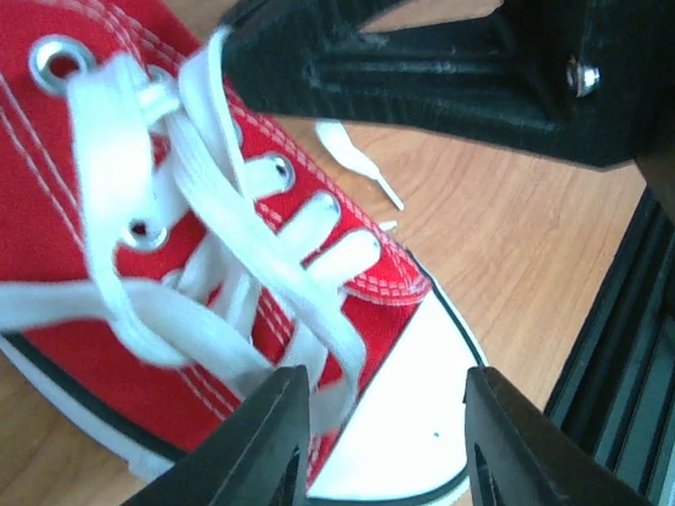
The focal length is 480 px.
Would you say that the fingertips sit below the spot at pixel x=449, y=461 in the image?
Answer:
No.
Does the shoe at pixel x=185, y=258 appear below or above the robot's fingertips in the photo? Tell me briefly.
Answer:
The shoe at pixel x=185, y=258 appears above the robot's fingertips in the photo.
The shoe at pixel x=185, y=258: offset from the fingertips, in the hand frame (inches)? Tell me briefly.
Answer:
The shoe at pixel x=185, y=258 is 1.6 in left, 1.0 in up and 0.5 in forward.
